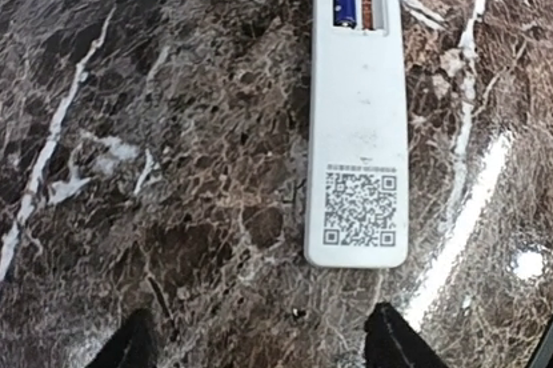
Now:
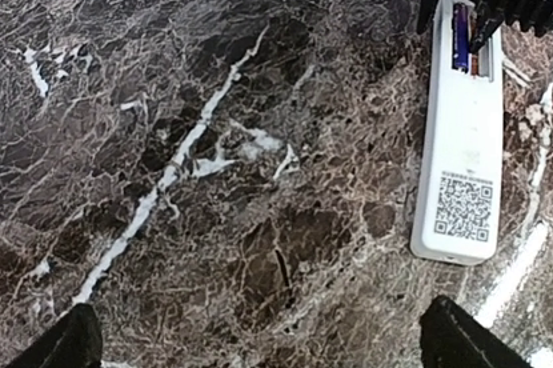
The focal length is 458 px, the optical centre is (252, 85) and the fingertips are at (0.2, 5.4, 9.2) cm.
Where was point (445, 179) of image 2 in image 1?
[332, 175]
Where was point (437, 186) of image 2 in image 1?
[323, 184]
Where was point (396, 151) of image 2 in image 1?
[276, 138]
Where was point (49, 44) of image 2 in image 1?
out of view
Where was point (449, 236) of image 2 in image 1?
[344, 246]
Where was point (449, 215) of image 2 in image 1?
[341, 220]
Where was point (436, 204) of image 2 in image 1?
[323, 208]
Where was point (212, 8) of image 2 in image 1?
out of view
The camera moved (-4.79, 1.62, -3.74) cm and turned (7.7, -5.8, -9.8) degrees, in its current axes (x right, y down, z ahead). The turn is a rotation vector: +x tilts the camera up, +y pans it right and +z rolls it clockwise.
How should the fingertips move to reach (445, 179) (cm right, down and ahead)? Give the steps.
Match in image 1: (332, 175)
Lens distortion: too large to triangulate
Depth by eye: about 18.3 cm
Right of the camera: about 8.3 cm
Down from the camera: about 4.1 cm
Offset = (right, down, depth) - fingertips = (8.3, 4.1, 18.3) - (0.2, 5.4, 9.2) = (8.1, -1.3, 9.1) cm
Would the fingertips close on that exact spot? no
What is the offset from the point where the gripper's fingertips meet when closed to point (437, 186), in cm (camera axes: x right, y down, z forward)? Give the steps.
Match in image 1: (323, 184)
Lens distortion: too large to triangulate
Depth by eye: about 18.2 cm
Right of the camera: about 7.9 cm
Down from the camera: about 4.3 cm
Offset = (right, down, depth) - fingertips = (7.9, 4.3, 18.2) - (0.2, 5.4, 9.2) = (7.7, -1.1, 9.0) cm
Would the fingertips close on that exact spot? no
